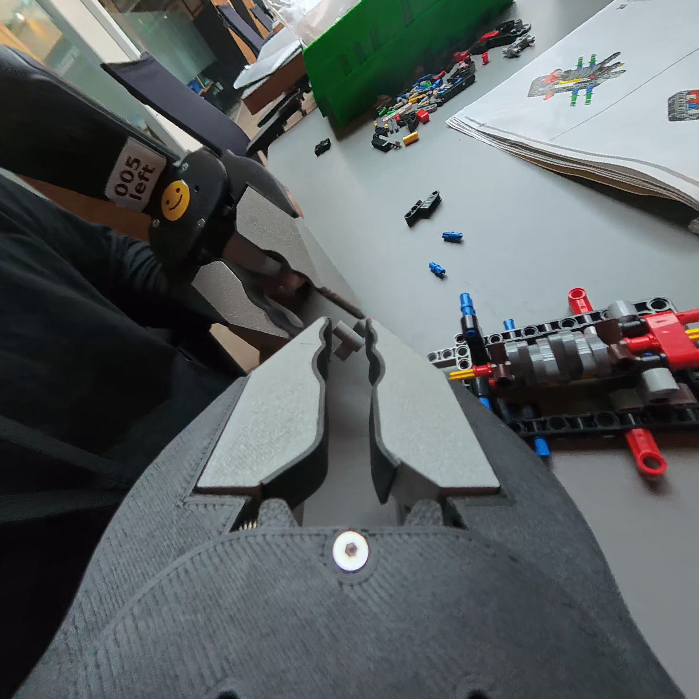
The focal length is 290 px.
If you measured from the camera, how much farther would the spot at pixel (398,216) be than the half-built lego model at (590,363), in cm?
15.9 cm
Where along the depth axis is the green bin at (378,49), counting from the camera, in cm?
39.6 cm
Estimate the camera's range to the black connector at (423,208). [cm]
24.5 cm
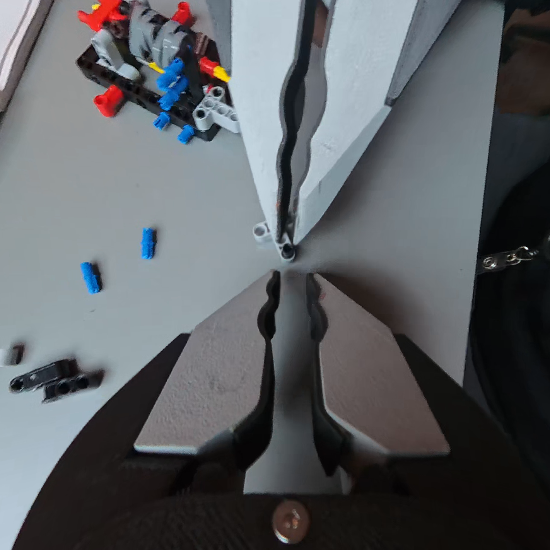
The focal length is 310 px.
If you measured from the camera, how much farther would the spot at pixel (125,107) be than the spot at pixel (485,440), in cm?
13.9 cm
Where along the depth axis is the table at (164,190), counting from the camera, in cm?
18.0 cm
Estimate the camera's range to the spot at pixel (158,320). [cm]
15.6 cm
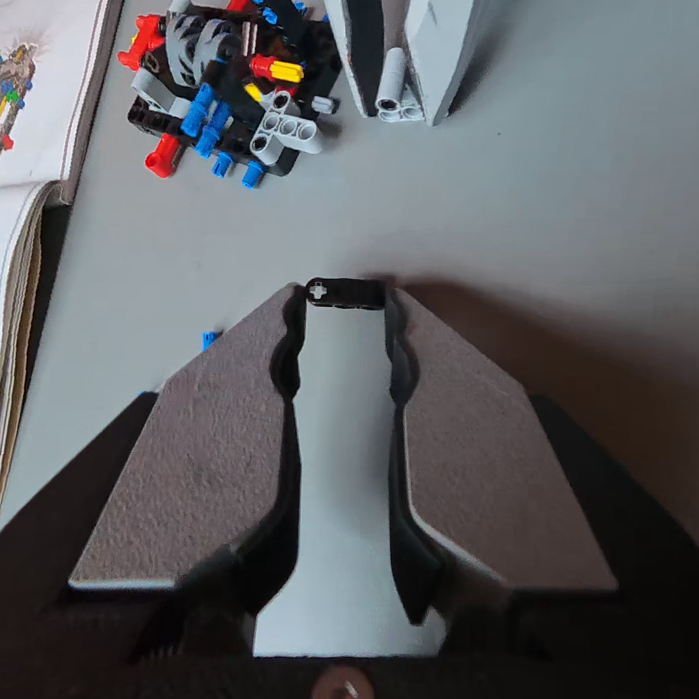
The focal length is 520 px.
Where along the depth axis is the short black beam at (342,293), counting from the camera, in cm?
14.8 cm
Estimate the camera's range to the spot at pixel (164,495). [cm]
7.5 cm
